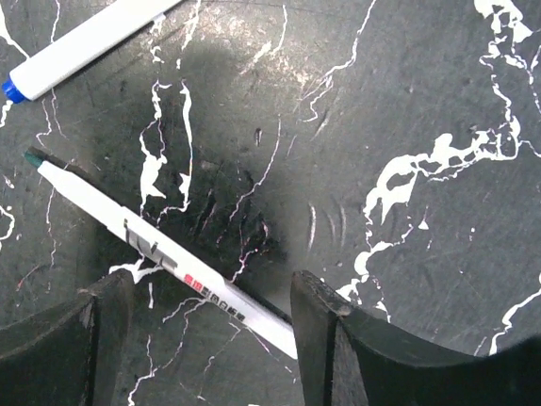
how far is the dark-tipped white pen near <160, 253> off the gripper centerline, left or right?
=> left by 1.7 cm
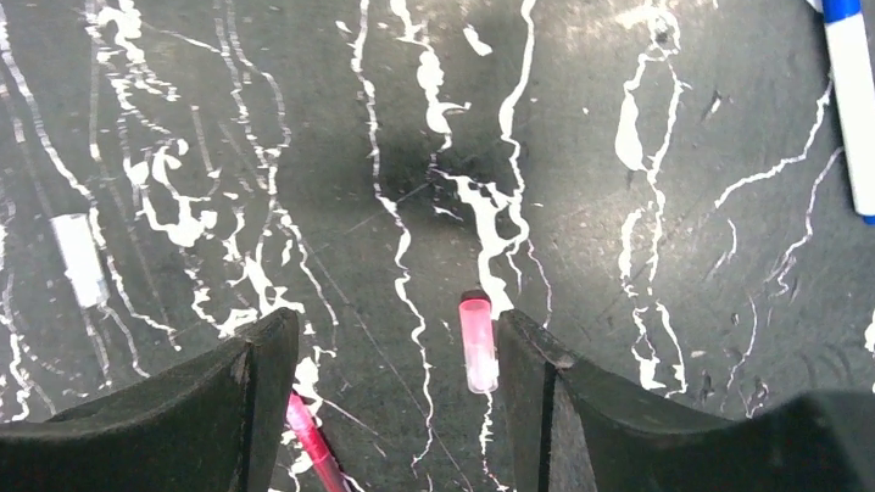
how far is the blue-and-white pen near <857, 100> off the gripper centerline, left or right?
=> right by 15.0 cm
